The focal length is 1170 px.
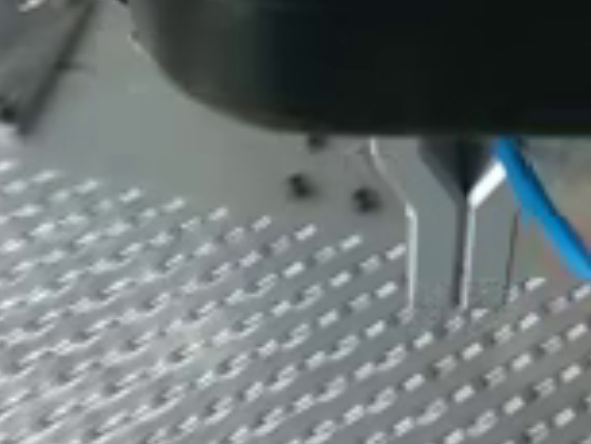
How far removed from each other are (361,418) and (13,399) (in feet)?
0.442

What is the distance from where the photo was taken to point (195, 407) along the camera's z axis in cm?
45.8

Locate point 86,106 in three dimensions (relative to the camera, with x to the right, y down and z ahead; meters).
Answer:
(-0.096, -0.054, 0.552)

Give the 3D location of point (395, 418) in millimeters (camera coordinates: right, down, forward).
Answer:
(39, 76, 452)

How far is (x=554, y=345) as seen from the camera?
469 millimetres

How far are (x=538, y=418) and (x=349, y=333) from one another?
83mm

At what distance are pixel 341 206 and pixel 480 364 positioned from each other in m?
0.097

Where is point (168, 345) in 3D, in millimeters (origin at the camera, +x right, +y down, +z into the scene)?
(-51, 50, 475)

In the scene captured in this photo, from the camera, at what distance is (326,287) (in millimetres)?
491

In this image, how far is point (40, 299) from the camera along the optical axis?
48.9 cm

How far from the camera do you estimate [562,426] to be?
1.468 feet

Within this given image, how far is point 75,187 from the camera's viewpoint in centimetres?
52.4

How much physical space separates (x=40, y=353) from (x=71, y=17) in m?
0.186

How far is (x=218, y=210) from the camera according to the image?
1.687ft

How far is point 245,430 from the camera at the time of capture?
0.452 meters

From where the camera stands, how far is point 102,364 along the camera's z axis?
47.3 cm

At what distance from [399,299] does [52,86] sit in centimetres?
19.9
